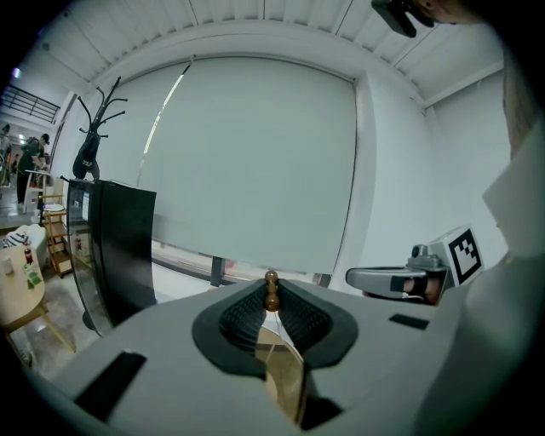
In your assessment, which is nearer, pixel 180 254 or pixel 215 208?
pixel 215 208

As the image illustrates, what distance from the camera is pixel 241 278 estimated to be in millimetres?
1034

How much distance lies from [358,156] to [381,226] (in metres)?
0.58

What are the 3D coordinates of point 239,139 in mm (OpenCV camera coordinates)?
(-234, -555, 814)

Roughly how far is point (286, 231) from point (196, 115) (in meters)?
1.16

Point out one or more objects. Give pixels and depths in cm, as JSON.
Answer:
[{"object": "spoon", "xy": [271, 301], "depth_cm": 9.2}]

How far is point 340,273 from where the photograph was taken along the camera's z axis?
0.87m

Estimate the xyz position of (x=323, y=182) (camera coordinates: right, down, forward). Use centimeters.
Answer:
(36.1, -25.1, 87.2)

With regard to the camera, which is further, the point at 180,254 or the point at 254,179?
the point at 180,254

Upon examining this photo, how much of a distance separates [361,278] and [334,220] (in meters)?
0.83

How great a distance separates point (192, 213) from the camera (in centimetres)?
82.1

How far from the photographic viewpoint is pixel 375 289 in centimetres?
12.3

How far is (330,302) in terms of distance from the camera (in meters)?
0.06

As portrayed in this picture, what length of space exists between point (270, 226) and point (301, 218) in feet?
0.73

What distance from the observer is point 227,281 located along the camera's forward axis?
0.95 m

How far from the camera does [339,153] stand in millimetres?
870

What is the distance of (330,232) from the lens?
895mm
